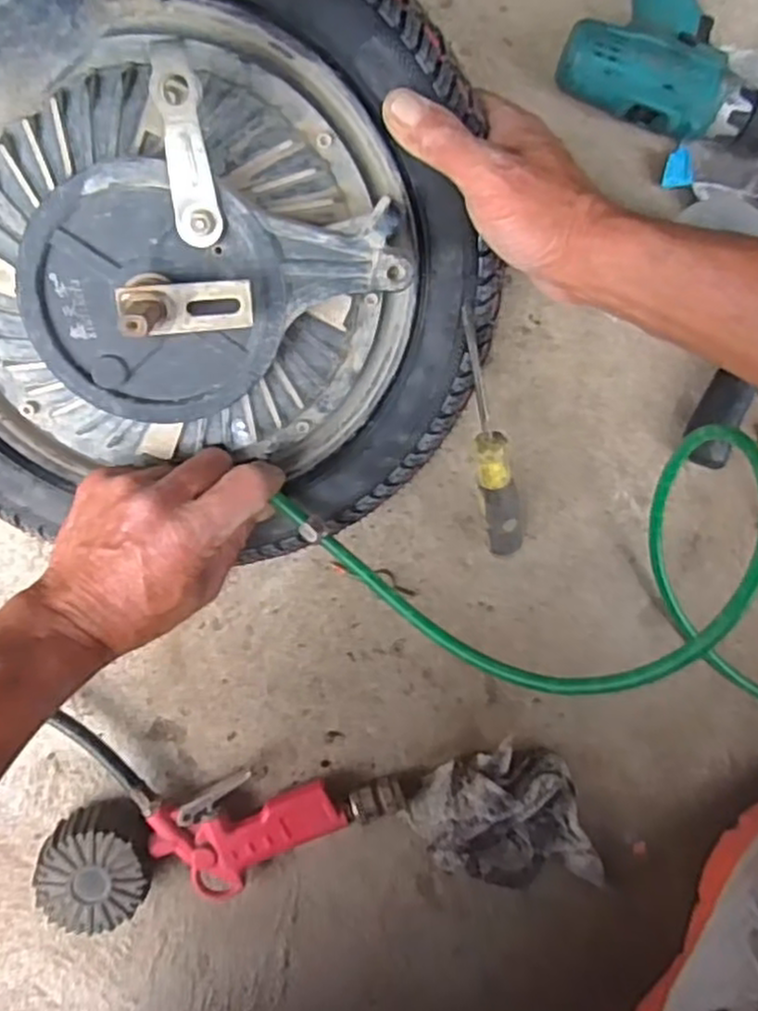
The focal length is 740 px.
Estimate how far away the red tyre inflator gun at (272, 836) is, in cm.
49.7
